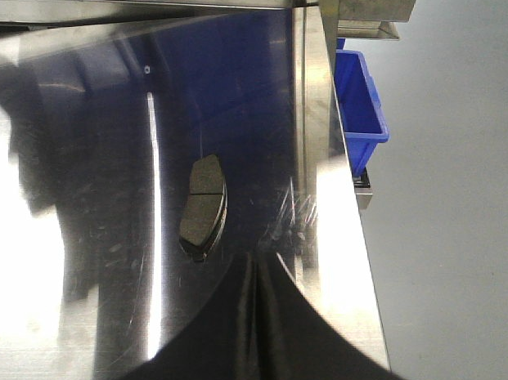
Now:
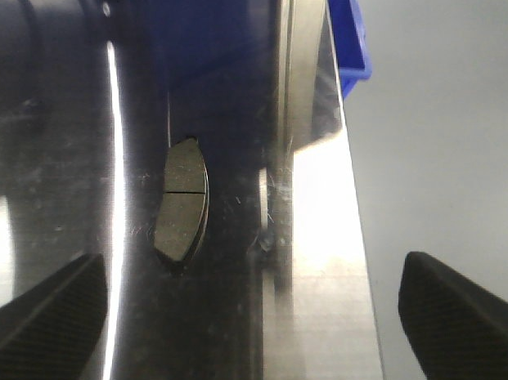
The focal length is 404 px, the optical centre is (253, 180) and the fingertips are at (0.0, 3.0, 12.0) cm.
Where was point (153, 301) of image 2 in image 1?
[177, 281]
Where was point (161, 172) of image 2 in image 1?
[187, 181]
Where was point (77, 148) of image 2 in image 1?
[120, 168]
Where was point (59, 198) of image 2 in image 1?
[104, 205]
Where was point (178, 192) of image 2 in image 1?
[201, 194]
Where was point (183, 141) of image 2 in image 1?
[206, 157]
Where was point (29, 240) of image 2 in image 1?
[78, 236]
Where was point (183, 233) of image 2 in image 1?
[203, 224]
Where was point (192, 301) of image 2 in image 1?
[210, 281]
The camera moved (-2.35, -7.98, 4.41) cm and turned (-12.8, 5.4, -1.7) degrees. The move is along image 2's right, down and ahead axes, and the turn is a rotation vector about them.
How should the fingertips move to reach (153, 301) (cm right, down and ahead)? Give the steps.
Match in image 1: (177, 281)
Lens distortion: small
With the camera's turn undone = (177, 281) rotated by (12.8, -5.4, 1.7) degrees = (138, 187)
Shift in y = 187 - 301 = -114 px
Pixels from centre = 187 - 180 = 7 px
Depth = (focal length · move down - pixels from centre · move ahead) / shift = (404 · (-7.98) - 7 · 4.41) / (-114) = (-3223.92 - 30.87) / (-114) = -3254.79 / (-114) = 28.6 cm
Right of the camera = (x - centre x) · depth / focal length = (153 - 253) · 28.6 / 404 = -7.1 cm
Down from the camera = (y - centre y) · depth / focal length = (301 - 180) · 28.6 / 404 = 8.6 cm
From the fingertips = (right, down, depth) - fingertips = (-7.1, 8.6, 28.6) - (0.0, 3.0, 12.0) = (-7.1, 5.6, 16.6) cm
If I closed now, would that point be between the fingertips? no
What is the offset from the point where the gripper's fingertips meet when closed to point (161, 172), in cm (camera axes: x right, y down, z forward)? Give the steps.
Match in image 1: (187, 181)
Lens distortion: small
With the camera's turn undone = (187, 181) rotated by (12.8, -5.4, 1.7) degrees = (146, 86)
Shift in y = 86 - 172 = -86 px
Pixels from centre = 86 - 180 = -94 px
Depth = (focal length · move down - pixels from centre · move ahead) / shift = (404 · (-7.98) - (-94) · 4.41) / (-86) = (-3223.92 - (-414.54)) / (-86) = -2809.38 / (-86) = 32.7 cm
Right of the camera = (x - centre x) · depth / focal length = (161 - 253) · 32.7 / 404 = -7.4 cm
Down from the camera = (y - centre y) · depth / focal length = (172 - 180) · 32.7 / 404 = -0.6 cm
From the fingertips = (right, down, depth) - fingertips = (-7.4, -0.6, 32.7) - (0.0, 3.0, 12.0) = (-7.4, -3.6, 20.7) cm
If I closed now, would that point be between the fingertips? no
